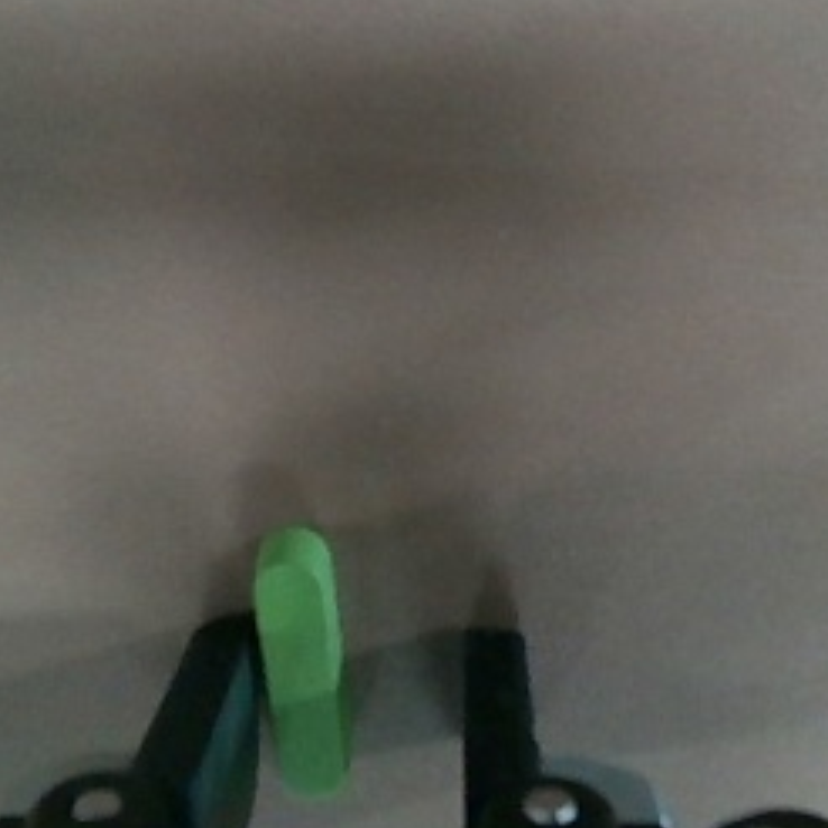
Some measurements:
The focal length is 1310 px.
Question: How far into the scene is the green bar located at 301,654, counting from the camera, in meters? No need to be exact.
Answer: 0.15

